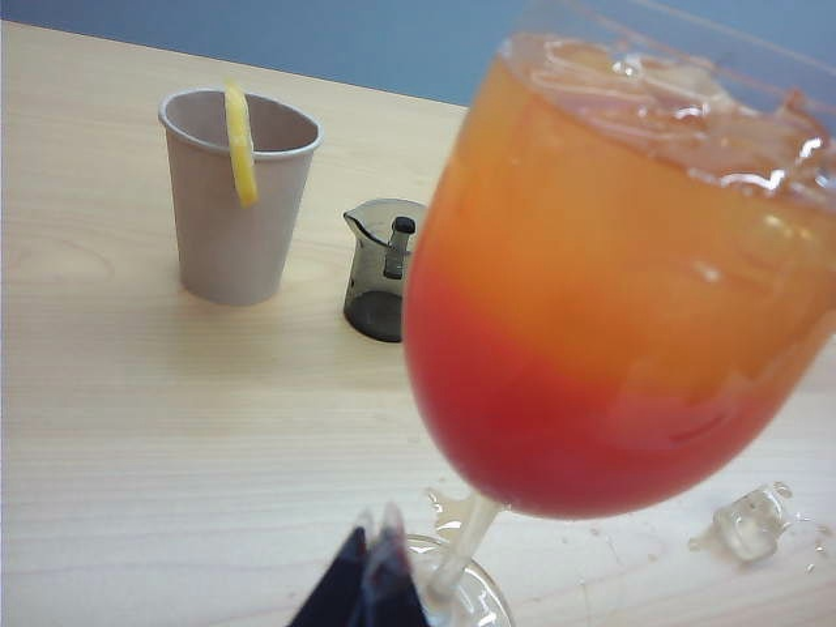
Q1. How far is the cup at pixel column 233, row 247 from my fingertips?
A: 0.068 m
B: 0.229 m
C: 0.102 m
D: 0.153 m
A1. B: 0.229 m

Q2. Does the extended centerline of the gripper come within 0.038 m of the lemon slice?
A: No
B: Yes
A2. A: No

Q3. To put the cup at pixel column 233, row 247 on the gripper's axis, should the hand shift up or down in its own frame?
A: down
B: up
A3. A: down

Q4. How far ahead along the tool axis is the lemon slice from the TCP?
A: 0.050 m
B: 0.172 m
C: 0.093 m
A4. B: 0.172 m

